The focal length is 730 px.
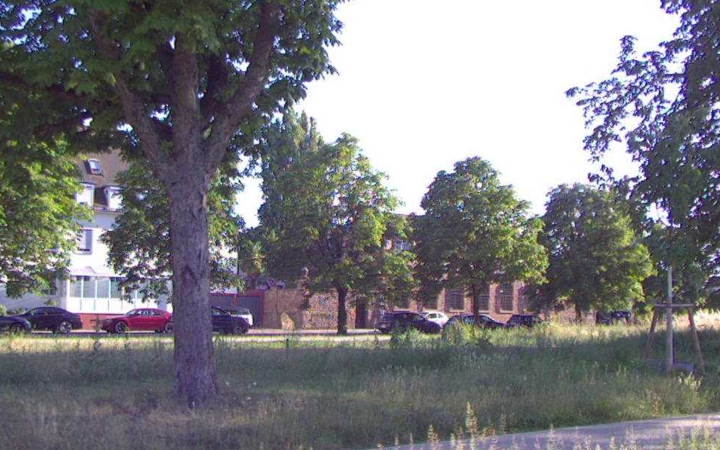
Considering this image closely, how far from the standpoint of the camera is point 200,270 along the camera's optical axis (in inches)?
337

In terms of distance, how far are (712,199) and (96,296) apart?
35.8 meters

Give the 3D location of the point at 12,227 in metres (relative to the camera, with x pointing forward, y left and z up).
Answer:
(27.34, 13.58, -0.06)

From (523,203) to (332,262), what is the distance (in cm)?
1499

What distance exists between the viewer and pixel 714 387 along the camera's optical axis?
39.2 feet

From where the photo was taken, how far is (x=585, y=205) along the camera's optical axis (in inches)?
2061

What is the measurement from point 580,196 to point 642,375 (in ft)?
137

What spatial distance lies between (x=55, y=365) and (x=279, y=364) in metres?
3.54

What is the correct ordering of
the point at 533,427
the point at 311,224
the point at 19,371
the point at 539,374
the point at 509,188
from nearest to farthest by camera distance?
the point at 533,427 < the point at 19,371 < the point at 539,374 < the point at 311,224 < the point at 509,188

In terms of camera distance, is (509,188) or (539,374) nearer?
(539,374)

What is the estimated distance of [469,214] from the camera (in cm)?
4283

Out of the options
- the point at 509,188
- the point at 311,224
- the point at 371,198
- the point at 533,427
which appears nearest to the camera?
the point at 533,427

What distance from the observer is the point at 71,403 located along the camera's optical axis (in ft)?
22.8

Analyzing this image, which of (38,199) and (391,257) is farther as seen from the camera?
(391,257)

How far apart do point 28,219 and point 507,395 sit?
82.4ft

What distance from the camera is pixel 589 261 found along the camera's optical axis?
50407 millimetres

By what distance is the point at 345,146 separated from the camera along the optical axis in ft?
131

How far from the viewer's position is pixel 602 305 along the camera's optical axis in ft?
167

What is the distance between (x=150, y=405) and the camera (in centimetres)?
741

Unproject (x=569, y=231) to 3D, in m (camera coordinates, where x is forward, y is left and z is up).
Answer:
(54.09, -14.64, -0.56)

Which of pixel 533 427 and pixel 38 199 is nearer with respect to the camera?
pixel 533 427

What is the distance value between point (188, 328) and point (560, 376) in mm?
5954

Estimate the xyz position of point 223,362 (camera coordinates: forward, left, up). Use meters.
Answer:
(12.02, 2.31, -2.23)
